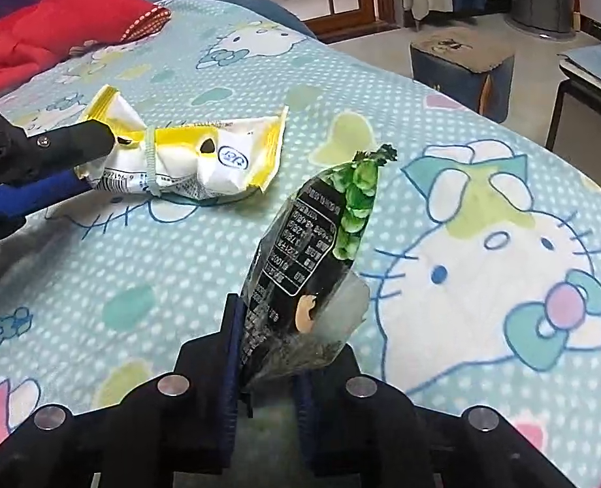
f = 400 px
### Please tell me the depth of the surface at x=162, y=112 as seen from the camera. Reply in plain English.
Roughly 0.253 m.

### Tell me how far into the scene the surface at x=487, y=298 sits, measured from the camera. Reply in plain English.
0.123 m, roughly.

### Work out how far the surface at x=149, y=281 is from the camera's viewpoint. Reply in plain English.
Depth: 0.153 m.

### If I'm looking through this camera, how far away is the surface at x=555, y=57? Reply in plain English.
Around 1.453 m.

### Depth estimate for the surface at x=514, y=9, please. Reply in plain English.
About 1.697 m from the camera.

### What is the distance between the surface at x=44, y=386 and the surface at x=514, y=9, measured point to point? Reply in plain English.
~2.425 m

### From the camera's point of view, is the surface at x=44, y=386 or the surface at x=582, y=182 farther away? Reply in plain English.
The surface at x=582, y=182 sits farther back.

